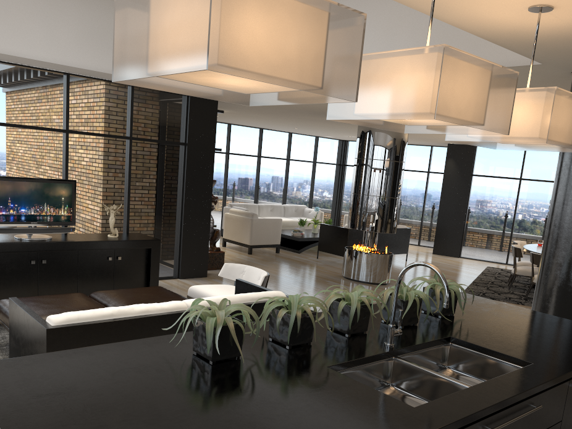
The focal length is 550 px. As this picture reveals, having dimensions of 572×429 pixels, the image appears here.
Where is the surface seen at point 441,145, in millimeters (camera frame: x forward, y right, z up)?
(14791, 4153, 1807)

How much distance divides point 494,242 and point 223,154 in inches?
271

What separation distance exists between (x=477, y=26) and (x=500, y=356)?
1.95 meters

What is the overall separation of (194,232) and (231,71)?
711 centimetres

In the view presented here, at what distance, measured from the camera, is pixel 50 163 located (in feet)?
22.9

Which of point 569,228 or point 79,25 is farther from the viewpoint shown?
point 79,25

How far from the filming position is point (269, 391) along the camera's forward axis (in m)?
1.83

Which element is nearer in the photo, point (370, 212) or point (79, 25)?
point (79, 25)

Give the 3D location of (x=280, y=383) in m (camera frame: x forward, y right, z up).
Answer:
(1.91, -0.02, -0.60)

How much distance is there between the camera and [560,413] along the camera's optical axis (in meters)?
2.31

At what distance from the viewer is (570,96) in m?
2.66

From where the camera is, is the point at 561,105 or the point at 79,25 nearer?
the point at 561,105

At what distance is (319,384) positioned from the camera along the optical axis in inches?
75.8

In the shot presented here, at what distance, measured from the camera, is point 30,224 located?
6.43 metres

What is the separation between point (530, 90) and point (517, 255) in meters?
7.67

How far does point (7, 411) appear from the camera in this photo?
1522 mm

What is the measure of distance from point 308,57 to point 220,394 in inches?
42.8

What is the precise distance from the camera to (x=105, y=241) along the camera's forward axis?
6736 mm

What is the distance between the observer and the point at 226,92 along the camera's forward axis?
2.03m

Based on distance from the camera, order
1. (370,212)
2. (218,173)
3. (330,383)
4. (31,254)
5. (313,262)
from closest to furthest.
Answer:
(330,383) → (31,254) → (370,212) → (313,262) → (218,173)

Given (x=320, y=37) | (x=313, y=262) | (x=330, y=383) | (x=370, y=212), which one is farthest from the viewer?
(x=313, y=262)

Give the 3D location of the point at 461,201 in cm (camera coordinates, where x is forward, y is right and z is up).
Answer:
(1339, 426, 31)

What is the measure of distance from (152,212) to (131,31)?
6527 mm
